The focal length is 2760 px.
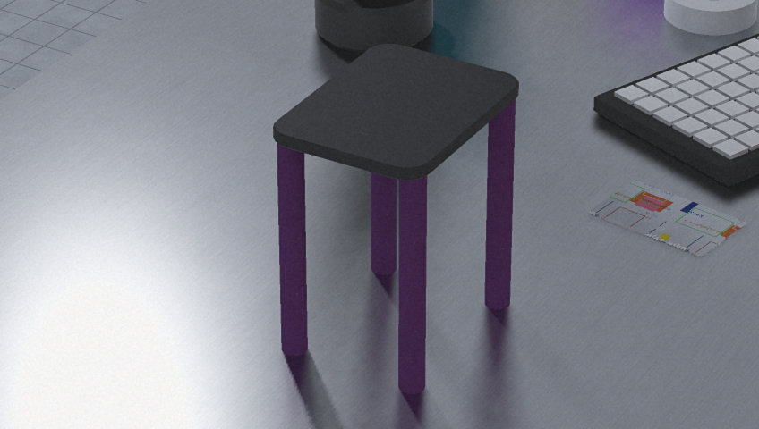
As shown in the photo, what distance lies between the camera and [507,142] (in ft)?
5.21

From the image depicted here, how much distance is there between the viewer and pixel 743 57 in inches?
74.50

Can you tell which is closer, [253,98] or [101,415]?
[101,415]

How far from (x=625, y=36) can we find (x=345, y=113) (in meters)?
0.46

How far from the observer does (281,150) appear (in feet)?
5.04

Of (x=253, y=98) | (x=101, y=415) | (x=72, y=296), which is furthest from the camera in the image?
(x=253, y=98)

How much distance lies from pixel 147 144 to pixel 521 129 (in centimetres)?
24.8

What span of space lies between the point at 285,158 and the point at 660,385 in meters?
0.25

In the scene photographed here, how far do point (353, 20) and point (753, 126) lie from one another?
0.30 metres

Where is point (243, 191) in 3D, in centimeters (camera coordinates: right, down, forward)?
(-8.7, -1.5, 176.7)

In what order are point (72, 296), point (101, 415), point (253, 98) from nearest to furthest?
point (101, 415), point (72, 296), point (253, 98)

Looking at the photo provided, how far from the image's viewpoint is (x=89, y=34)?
12.284 ft

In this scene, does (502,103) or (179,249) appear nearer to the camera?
(502,103)

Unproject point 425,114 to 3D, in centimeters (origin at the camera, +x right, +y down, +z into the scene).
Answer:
(2.6, -5.6, 154.3)

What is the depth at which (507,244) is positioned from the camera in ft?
5.33

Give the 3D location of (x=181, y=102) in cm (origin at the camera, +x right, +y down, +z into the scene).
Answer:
(-13.4, -7.6, 187.2)

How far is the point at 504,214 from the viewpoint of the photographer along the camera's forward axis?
5.289ft

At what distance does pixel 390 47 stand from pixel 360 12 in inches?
12.06

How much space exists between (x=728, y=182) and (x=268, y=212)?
29.4cm

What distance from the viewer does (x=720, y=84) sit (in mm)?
1859

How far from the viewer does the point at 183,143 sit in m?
1.82

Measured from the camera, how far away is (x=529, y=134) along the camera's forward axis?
183.2 cm
